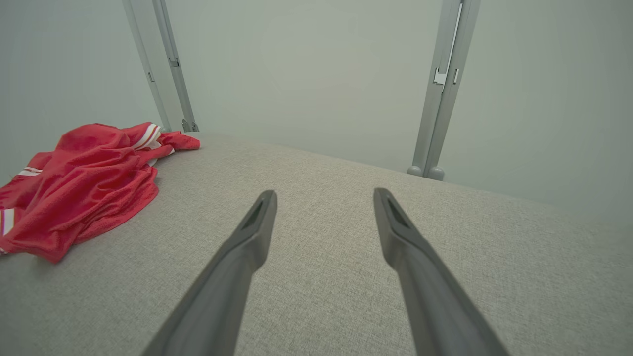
Q: When you look at this picture and think about how far things are from the camera, which would you say is nearer, point (239,275) or point (137,212)? Tell me briefly.
A: Looks like point (239,275).
Q: Tell me how far into the scene point (465,15) sits, measured from the camera. Use cm. Answer in a sentence.
A: It's about 50.0 cm away.
Q: Which is nearest the camera out of point (177,70) and point (102,14)? Answer in a sentence.
A: Point (102,14) is the nearer one.
Q: I want to know how far point (542,322) is from the camera. Use cm. Tell me briefly.
A: Roughly 18.9 cm from the viewpoint.
Q: Estimate the camera's range to point (343,207). Use cm. Tell me briefly.
A: Around 31.8 cm.
Q: What's the distance between point (239,275) and point (177,70)? Use cm. Answer in a sentence.
A: The distance is about 107.0 cm.
Q: Could you work out the distance between point (343,207) and point (465,15)? Use cm. Answer in a sentence.
A: They're about 50.7 cm apart.
